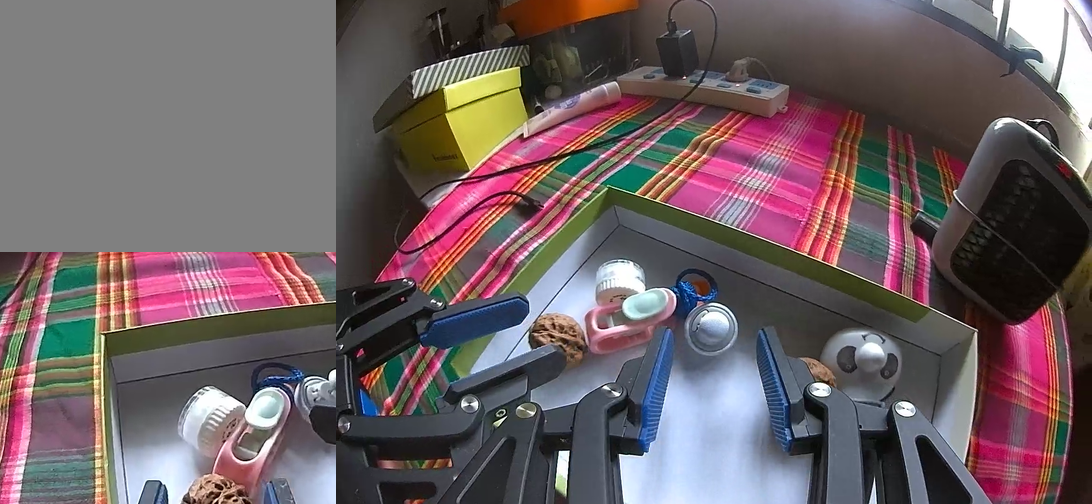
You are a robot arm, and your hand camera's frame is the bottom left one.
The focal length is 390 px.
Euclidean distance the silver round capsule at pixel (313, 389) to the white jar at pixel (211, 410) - 52 mm.
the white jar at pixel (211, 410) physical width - 23 mm.
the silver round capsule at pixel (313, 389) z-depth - 177 mm.
